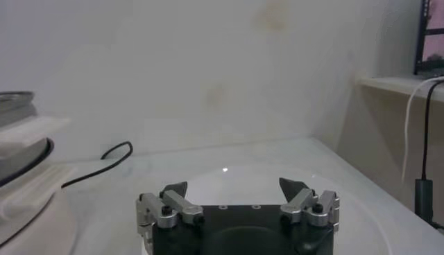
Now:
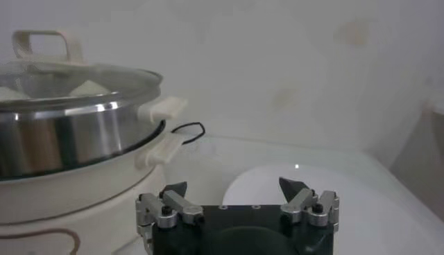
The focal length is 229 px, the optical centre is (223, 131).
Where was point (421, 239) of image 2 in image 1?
[367, 221]
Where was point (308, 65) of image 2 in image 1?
[233, 58]
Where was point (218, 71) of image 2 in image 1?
[138, 80]
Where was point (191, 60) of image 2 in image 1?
[104, 72]
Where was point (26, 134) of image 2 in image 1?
out of view
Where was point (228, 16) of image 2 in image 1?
[134, 17]
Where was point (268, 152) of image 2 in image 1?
[209, 159]
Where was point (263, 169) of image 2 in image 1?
[199, 180]
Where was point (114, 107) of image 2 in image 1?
out of view
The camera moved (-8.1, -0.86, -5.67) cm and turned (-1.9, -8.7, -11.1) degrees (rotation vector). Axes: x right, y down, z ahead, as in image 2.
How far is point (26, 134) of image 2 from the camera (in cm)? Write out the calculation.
In image 1: out of view, so can't triangulate
Estimated depth ≈ 20.2 cm
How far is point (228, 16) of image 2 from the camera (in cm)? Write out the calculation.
In image 1: (134, 17)
Lens distortion: small
Without the rotation = (134, 17) rotated by (1.9, 8.7, 11.1) degrees = (194, 1)
Disparity in x = 194 − 228 = -34 px
Pixels from centre = 194 − 223 = -29 px
Depth = (focal length × move right − pixels from centre × move ahead) ÷ disparity = (229 × (-8.1) − (-29) × (-5.67)) ÷ (-34) = (-1854.9 − 164.43) ÷ (-34) = -2019.33 ÷ (-34) = 59.4 cm
